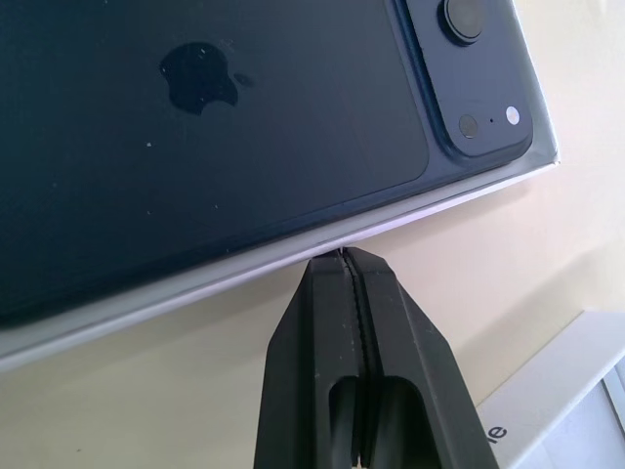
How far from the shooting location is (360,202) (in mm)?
97

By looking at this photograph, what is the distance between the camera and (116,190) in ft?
0.256

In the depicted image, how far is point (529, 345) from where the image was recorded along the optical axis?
0.541 ft

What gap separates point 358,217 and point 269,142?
3.0 cm

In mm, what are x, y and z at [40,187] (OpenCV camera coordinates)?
(-52, -9, 74)

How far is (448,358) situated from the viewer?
0.209ft

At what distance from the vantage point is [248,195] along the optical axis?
0.087 meters

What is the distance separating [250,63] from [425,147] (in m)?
0.052

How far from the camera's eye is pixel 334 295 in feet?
0.237

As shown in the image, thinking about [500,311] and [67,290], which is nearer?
[67,290]

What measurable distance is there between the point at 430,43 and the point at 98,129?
92mm

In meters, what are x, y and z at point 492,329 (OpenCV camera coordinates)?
(0.073, 0.038, 0.152)

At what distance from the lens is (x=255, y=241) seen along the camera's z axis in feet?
0.285

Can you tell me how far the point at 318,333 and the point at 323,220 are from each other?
0.118 feet

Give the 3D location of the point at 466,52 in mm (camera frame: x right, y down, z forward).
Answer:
(49, -56, 118)

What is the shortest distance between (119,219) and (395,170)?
68mm

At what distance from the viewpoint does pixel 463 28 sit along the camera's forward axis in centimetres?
11.6

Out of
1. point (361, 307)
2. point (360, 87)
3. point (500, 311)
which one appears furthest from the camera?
point (500, 311)

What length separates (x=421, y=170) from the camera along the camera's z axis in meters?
0.107

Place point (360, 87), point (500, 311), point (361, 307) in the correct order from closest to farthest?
point (361, 307) < point (360, 87) < point (500, 311)

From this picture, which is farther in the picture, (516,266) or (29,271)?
(516,266)

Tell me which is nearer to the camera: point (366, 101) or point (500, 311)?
point (366, 101)
